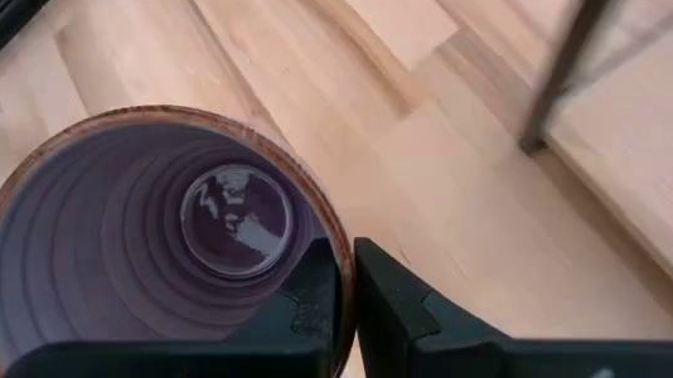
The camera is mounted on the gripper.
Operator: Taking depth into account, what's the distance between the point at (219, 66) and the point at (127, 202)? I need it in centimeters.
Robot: 21.5 centimeters
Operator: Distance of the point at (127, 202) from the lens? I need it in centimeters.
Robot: 12.5 centimeters
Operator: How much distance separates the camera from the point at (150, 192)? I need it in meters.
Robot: 0.130 meters
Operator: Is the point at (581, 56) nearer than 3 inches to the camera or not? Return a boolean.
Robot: False
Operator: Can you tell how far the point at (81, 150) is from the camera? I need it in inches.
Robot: 3.8 inches
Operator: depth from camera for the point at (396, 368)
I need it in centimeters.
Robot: 7.0 centimeters
